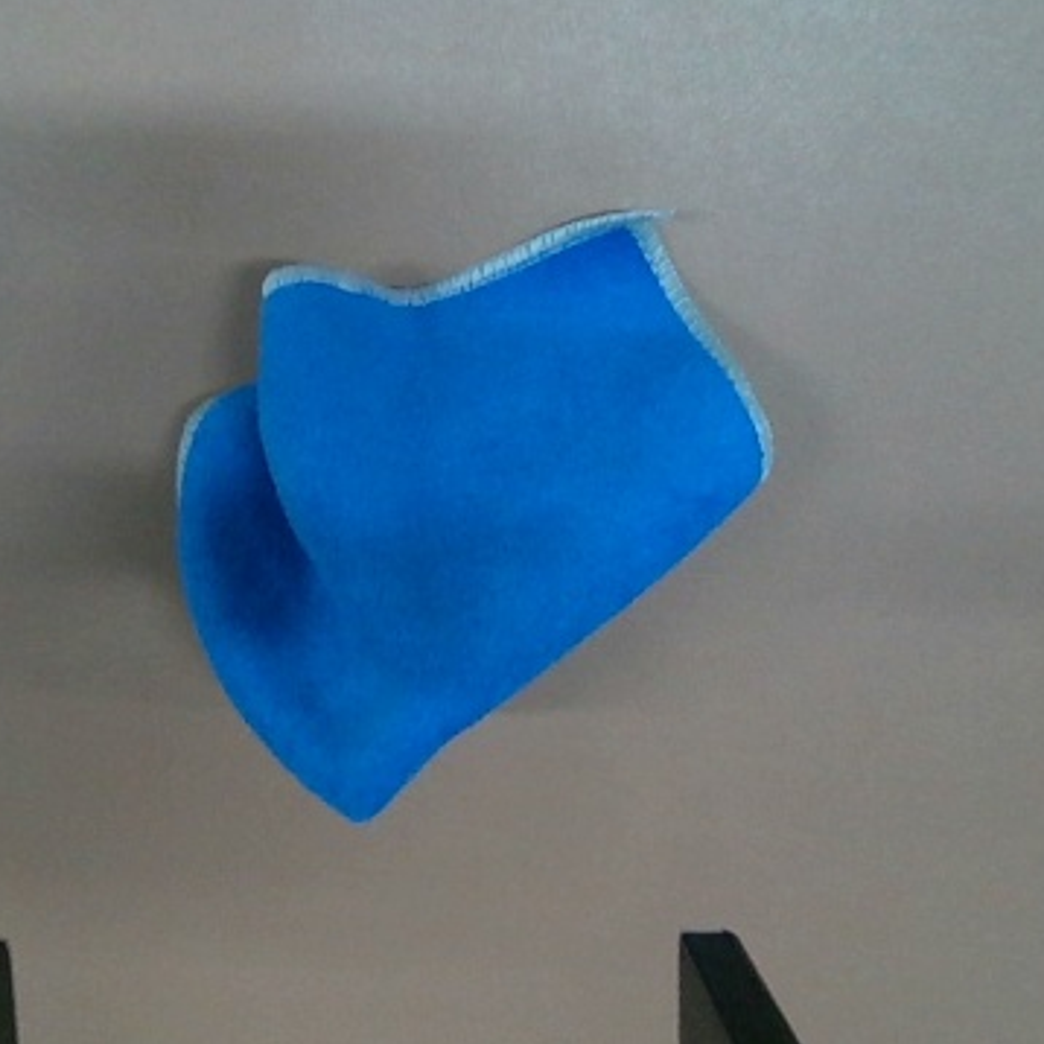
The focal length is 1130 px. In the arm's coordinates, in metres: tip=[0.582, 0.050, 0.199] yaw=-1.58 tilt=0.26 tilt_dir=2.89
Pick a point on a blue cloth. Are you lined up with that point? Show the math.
Blue cloth: pixel (462, 465)
Going straight down, the gripper lands at: (409, 595)
Error right in the picture ≈ 0.013 m
Error up in the picture ≈ 0.025 m
Picture right, in the arm's axes = (cos(yaw), sin(yaw)) = (cos(-1.58), sin(-1.58)) = (-0.009, -1.000)
Picture up, in the arm's axes = (-sin(yaw), cos(yaw)) = (1.000, -0.009)
Move = error right × picture right + error up × picture up = 0.013 × (-0.009, -1.000) + 0.025 × (1.000, -0.009) = (0.025, -0.013) m
New position = tip + move = (0.582, 0.050) + (0.025, -0.013) = (0.607, 0.037) m
Distance to move = √(0.025² + (-0.013)²) = 0.028 m
Lined up (within 0.02 m)? 0.028 ≥ 0.02, so no
